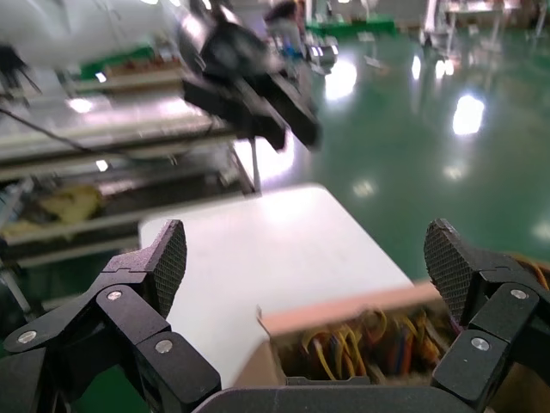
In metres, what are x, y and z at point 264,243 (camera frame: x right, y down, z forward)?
(-0.027, 0.093, 0.956)

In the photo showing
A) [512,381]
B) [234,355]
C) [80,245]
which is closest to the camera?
[512,381]

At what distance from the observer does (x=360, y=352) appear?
0.392 meters

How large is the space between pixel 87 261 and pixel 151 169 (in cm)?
55.9

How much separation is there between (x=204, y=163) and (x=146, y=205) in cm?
43.6

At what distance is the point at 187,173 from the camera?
192.6cm

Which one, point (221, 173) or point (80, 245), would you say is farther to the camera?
point (221, 173)

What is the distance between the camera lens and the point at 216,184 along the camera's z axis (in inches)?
71.87

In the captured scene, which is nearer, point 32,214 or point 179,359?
point 179,359

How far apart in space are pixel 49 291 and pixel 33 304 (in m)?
0.082

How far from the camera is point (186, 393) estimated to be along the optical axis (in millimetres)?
70

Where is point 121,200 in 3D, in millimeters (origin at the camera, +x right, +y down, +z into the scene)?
(-703, -26, 1724)

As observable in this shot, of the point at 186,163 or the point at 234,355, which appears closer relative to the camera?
the point at 234,355

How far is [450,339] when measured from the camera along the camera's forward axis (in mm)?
427

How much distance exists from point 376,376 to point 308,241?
57.5 cm

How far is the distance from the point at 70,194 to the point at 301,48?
15.122 ft

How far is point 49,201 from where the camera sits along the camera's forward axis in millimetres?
1619

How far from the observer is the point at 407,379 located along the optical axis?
384 millimetres

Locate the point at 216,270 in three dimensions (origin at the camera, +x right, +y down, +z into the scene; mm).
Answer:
(-137, 149, 876)

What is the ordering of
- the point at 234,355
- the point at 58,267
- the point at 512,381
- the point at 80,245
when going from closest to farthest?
1. the point at 512,381
2. the point at 234,355
3. the point at 80,245
4. the point at 58,267

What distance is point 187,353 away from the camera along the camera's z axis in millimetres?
80

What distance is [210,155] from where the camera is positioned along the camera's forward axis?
2078 mm

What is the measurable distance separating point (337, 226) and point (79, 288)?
1283 mm
